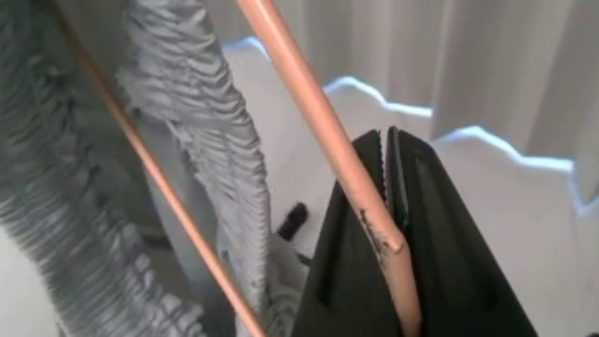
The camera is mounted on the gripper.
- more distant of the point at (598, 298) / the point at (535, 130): the point at (535, 130)
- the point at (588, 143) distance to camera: 126 centimetres
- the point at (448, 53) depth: 128 centimetres
